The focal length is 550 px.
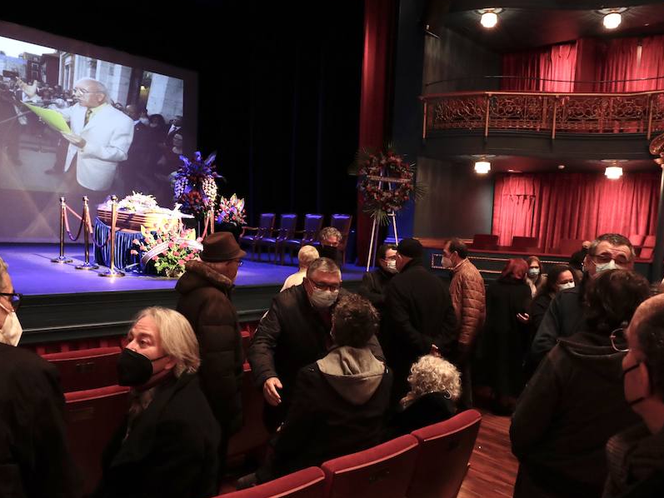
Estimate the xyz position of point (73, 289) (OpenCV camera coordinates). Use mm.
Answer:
(-2275, 363, 4860)

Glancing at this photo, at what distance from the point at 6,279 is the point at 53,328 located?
10.6 ft

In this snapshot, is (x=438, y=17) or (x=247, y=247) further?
(x=247, y=247)

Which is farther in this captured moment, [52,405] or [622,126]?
[622,126]

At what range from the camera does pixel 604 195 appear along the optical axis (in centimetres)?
1183

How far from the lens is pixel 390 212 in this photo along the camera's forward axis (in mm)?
9563

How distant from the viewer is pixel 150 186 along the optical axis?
11048 millimetres

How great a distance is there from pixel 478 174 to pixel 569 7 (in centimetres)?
367

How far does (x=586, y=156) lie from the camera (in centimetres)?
969

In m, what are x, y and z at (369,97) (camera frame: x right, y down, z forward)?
(0.69, -2.72, 9.96)

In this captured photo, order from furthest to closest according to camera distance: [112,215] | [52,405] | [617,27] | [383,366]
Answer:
[617,27], [112,215], [383,366], [52,405]

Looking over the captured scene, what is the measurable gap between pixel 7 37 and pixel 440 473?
10.1 metres

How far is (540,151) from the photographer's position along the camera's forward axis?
9.90 meters

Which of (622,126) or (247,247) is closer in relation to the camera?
(622,126)

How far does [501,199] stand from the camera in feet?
42.4

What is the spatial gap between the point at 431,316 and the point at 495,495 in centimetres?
115

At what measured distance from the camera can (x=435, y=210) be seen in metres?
11.0

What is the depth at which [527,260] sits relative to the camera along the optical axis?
8.22 m

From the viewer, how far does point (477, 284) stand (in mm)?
4151

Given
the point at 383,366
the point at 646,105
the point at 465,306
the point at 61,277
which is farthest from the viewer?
the point at 646,105

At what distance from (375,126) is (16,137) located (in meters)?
6.11

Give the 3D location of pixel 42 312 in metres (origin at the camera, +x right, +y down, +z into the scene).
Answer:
(-2.29, 0.51, 4.36)

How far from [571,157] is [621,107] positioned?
113cm
